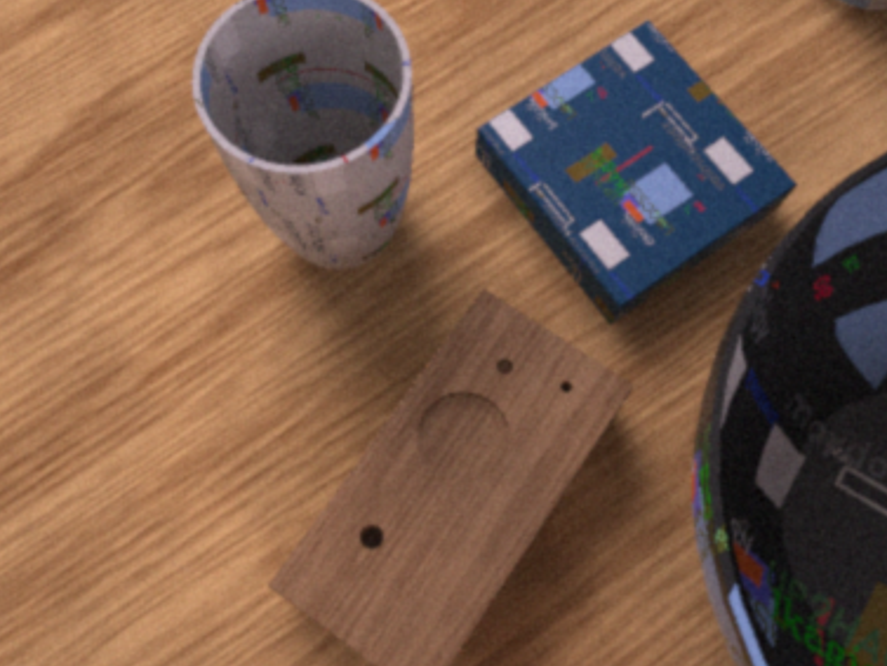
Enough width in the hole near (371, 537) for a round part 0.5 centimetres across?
Yes.

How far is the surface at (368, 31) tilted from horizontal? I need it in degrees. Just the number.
90

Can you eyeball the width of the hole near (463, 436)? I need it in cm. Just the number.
3.4

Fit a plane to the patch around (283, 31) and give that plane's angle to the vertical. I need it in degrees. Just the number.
1

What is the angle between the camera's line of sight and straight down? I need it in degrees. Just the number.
17

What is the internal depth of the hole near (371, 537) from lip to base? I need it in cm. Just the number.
1.4

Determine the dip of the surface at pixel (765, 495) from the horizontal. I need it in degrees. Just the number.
45

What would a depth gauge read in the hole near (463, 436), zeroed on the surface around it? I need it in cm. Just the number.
0.4

